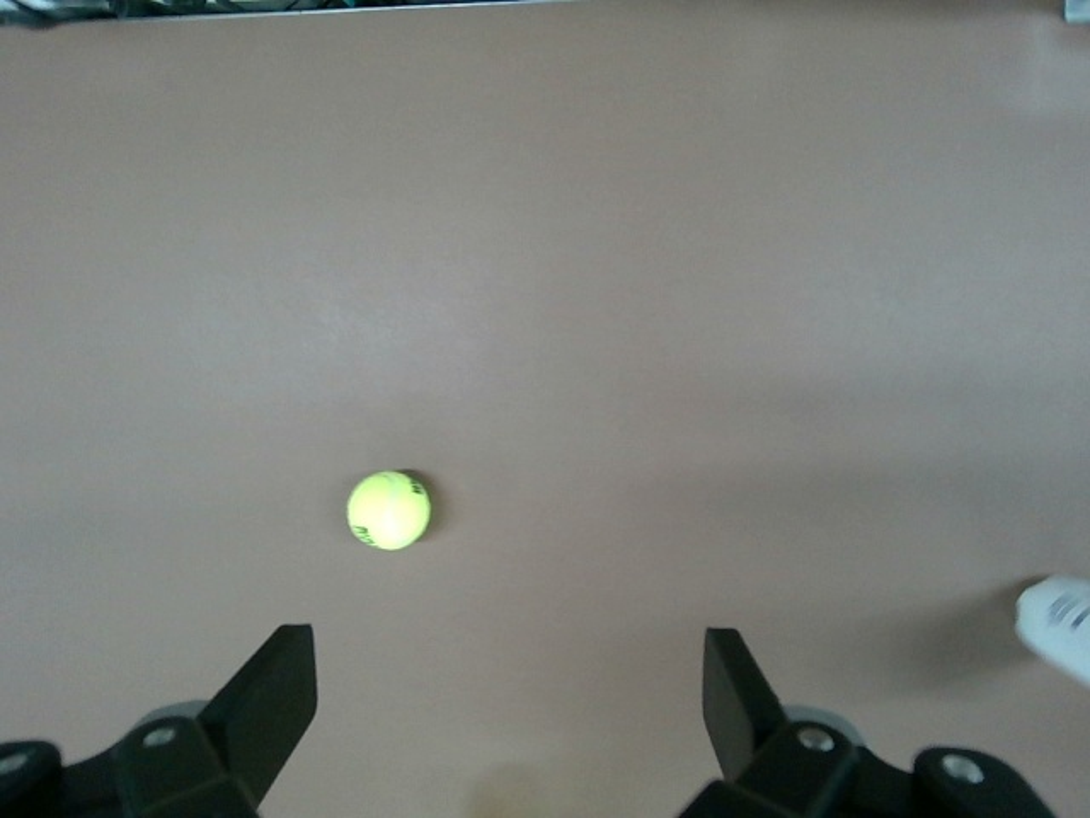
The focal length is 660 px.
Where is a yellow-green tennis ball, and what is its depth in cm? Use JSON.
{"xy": [387, 503], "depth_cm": 55.6}
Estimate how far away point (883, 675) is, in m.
0.609
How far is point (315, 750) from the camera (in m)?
0.638
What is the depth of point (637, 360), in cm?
59.0
